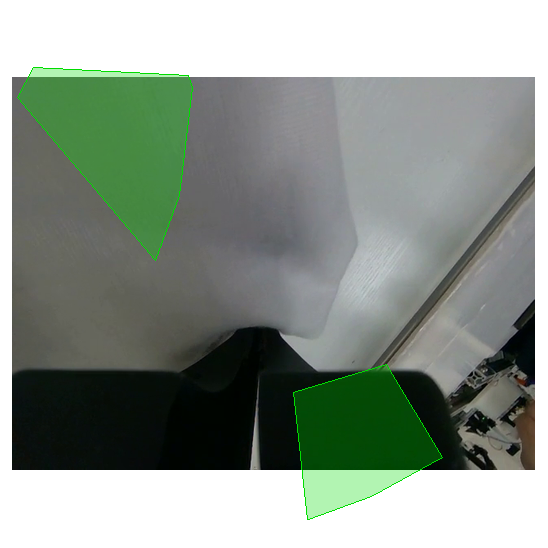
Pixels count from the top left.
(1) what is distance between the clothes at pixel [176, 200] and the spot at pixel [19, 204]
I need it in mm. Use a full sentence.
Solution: Between the clothes at pixel [176, 200] and the spot at pixel [19, 204], the distance is 35 millimetres.
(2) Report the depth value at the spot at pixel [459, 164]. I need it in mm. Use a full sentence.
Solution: The range from the camera to the spot at pixel [459, 164] is 175 millimetres.
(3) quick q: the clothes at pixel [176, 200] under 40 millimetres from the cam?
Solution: no
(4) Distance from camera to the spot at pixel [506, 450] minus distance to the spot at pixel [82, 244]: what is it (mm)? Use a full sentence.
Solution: The spot at pixel [506, 450] is farther from the camera than the spot at pixel [82, 244] by 2530 millimetres.
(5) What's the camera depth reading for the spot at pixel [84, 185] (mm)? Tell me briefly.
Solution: The depth of the spot at pixel [84, 185] is 74 millimetres.
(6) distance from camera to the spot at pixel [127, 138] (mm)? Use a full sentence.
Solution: The range from the camera to the spot at pixel [127, 138] is 73 millimetres.
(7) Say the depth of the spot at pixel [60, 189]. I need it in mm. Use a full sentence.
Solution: Seen from the camera, the spot at pixel [60, 189] lies at a depth of 72 millimetres.
